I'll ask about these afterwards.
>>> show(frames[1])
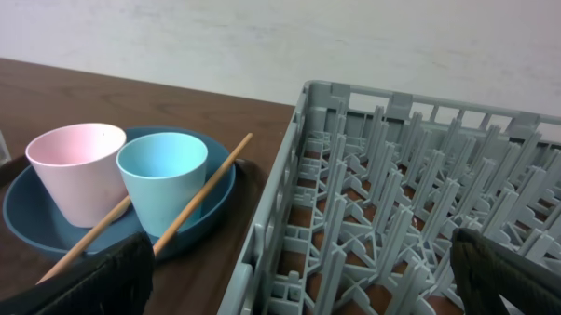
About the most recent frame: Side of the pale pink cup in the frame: left.
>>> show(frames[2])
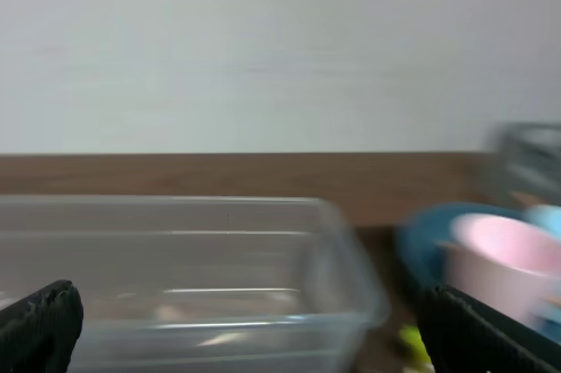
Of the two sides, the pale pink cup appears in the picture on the right.
